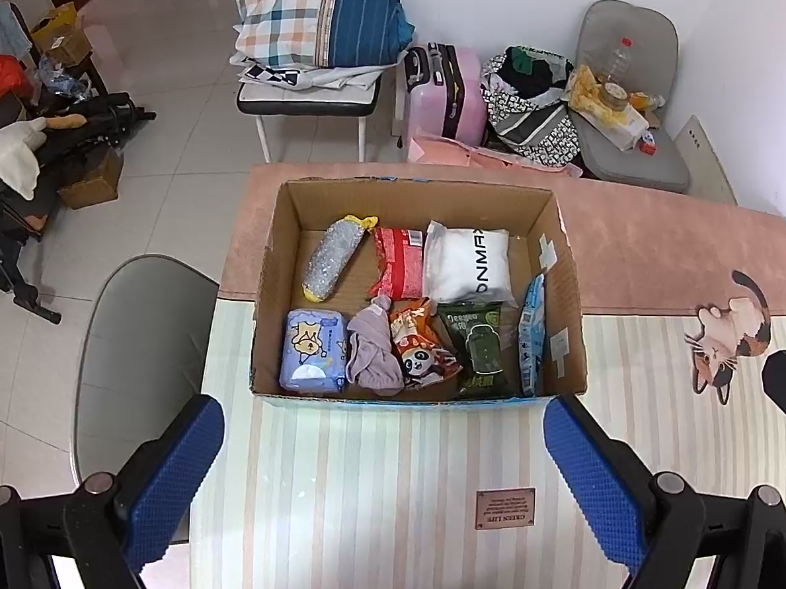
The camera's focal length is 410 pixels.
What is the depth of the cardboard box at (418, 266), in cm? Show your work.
Real span ≈ 26.6 cm
Edge pixels: (418, 180), (418, 404)
Span in the image = 404 - 180 = 224 px
Distance = focal length * real span / span in the image = 410 * 26.6 / 224 = 48.7 cm
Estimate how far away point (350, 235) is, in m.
0.504
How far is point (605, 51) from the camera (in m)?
0.987
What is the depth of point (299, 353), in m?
0.451
